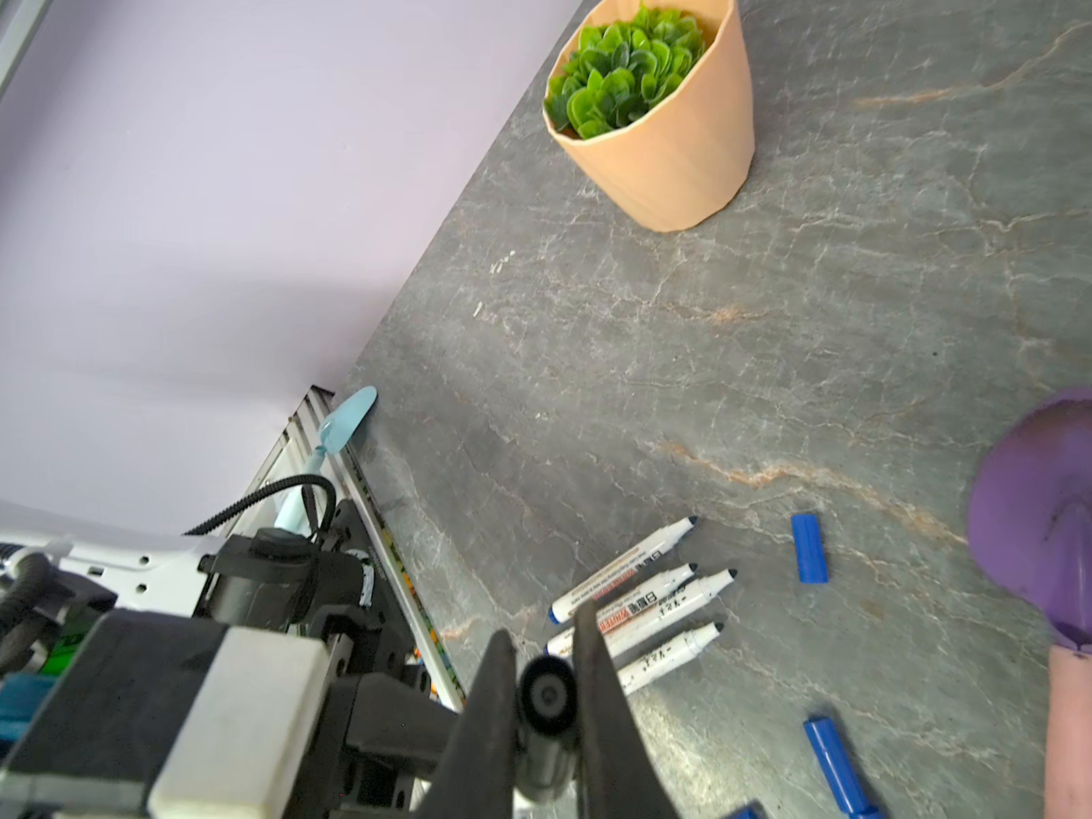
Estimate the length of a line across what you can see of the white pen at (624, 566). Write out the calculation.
Actual size ~ 12.5 cm
Edge pixels: (549, 618), (696, 517)
Size in pixels = sqrt((696 - 549)**2 + (618 - 517)**2) = 178 px
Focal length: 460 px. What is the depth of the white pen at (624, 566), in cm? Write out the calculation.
Distance = focal length * actual size / size in pixels = 460 * 12.5 / 178 = 32.3 cm
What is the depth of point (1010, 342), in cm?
23.9
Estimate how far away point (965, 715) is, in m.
0.21
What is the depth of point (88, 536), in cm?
33.7
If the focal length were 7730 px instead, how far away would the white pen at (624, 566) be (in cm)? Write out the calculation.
Distance = focal length * actual size / size in pixels = 7730 * 12.5 / 178 = 542.8 cm
